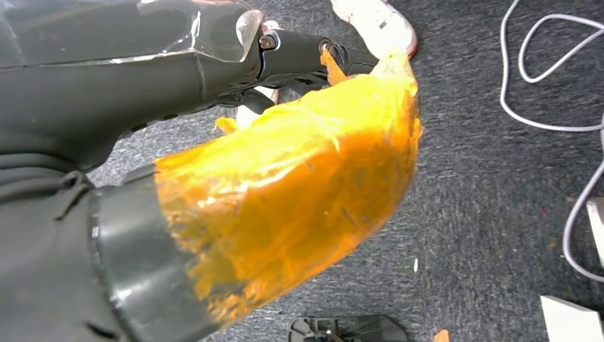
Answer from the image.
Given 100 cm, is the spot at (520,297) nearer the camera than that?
yep

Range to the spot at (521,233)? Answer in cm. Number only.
59.6

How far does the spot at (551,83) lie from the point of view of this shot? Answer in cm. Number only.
64.0

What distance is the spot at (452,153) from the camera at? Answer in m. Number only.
0.682

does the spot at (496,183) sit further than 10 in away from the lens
yep

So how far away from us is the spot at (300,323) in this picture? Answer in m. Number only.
0.711

